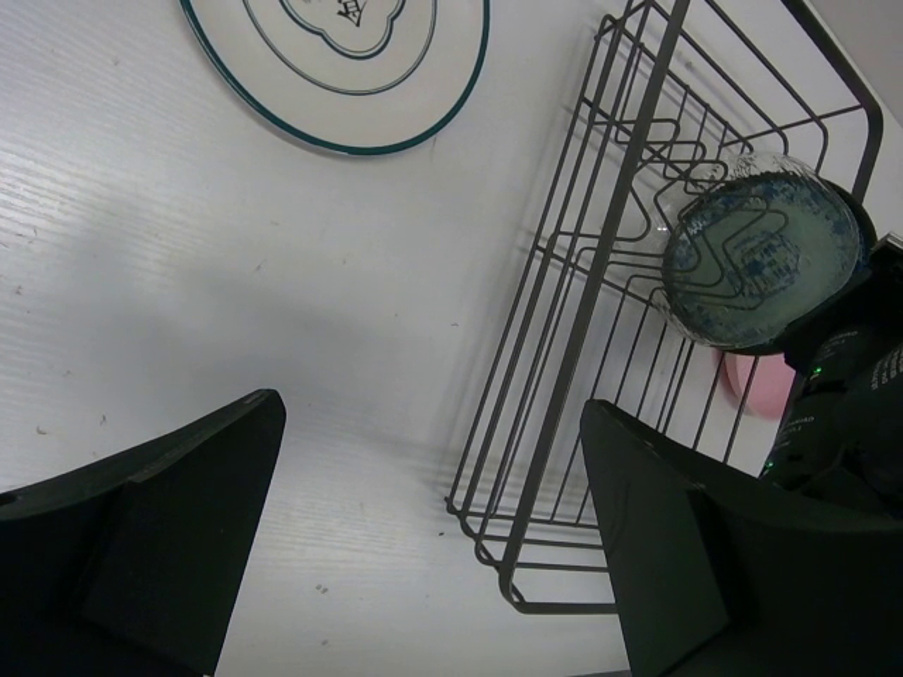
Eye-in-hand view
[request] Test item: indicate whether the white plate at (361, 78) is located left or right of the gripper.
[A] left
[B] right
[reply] A
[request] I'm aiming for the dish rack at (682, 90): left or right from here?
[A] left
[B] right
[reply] B
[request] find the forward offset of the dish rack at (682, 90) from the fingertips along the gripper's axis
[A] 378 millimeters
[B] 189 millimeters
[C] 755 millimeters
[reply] A
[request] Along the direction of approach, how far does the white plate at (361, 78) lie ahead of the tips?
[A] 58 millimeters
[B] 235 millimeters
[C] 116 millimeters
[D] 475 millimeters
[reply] B
